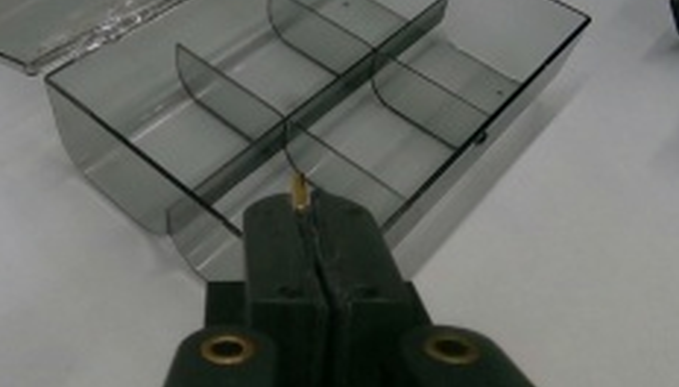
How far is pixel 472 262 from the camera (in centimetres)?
24.7

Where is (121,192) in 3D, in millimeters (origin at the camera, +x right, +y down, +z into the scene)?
(-82, -1, 229)

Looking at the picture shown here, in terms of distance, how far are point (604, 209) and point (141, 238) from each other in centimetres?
18.4

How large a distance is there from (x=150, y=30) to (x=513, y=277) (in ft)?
0.540

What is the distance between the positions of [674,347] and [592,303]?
2.9 centimetres

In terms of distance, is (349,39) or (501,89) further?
(501,89)

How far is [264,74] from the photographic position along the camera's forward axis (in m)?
0.288

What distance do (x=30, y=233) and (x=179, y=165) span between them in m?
0.063

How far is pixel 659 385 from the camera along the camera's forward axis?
0.753 ft

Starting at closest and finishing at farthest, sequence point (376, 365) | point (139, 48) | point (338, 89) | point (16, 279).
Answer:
point (376, 365)
point (16, 279)
point (139, 48)
point (338, 89)

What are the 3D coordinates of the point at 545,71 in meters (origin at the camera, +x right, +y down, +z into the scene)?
(0.077, -0.046, 0.258)

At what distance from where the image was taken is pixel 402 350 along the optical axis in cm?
7.4

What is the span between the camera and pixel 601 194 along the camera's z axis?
28.0cm

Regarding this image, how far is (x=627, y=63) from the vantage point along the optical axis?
33.9cm

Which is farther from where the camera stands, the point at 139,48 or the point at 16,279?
the point at 139,48

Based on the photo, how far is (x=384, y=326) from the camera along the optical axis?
80 millimetres

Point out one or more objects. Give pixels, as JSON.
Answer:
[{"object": "small brass pin", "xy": [299, 194]}]

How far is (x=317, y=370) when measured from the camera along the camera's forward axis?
0.264 ft
